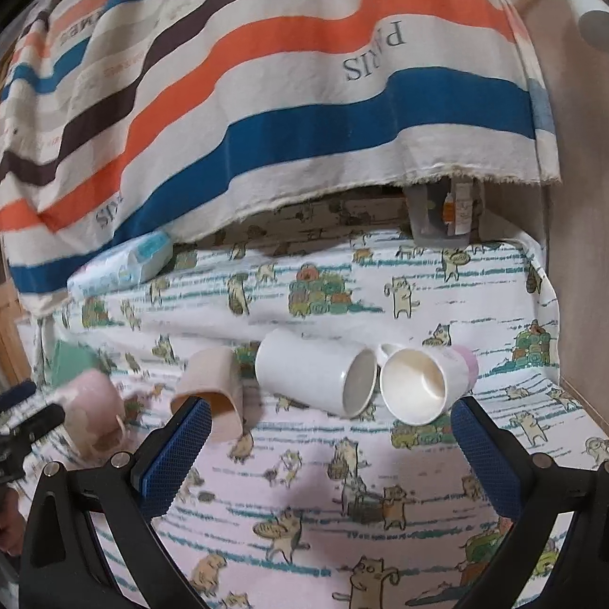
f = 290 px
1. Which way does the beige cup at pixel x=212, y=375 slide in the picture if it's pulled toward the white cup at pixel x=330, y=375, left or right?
right
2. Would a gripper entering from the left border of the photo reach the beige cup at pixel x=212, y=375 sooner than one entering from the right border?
yes
